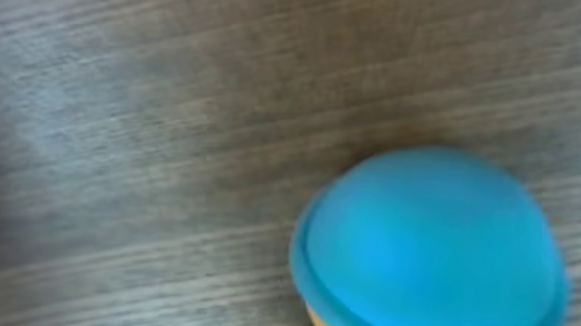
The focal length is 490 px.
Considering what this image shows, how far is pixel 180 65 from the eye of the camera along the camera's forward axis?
0.120 m

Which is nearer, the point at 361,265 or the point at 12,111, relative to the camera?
the point at 361,265

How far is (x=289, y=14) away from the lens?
4.47 inches

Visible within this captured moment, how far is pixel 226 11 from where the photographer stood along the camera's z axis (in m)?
0.115

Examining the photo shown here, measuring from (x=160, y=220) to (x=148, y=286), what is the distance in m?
0.020

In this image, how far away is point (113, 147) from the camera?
0.127 m

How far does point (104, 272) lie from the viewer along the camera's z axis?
136 mm

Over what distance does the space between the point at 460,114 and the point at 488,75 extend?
1.1 cm

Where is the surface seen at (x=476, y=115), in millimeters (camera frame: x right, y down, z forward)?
(45, -11, 113)

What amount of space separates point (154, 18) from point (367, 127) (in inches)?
2.17

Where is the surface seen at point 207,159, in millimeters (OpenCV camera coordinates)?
(-20, -1, 124)

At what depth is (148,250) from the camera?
132mm

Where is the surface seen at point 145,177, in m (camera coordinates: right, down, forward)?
(-0.036, 0.004, 0.127)

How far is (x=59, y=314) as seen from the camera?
0.462 feet

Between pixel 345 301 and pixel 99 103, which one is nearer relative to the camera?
pixel 345 301

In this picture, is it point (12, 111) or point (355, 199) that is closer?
point (355, 199)

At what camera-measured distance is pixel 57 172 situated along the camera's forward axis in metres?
0.130

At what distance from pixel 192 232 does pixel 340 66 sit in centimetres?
5.7

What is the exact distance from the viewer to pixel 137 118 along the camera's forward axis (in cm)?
12.4

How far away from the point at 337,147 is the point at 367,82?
0.67 inches

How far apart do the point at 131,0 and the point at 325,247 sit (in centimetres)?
7.2
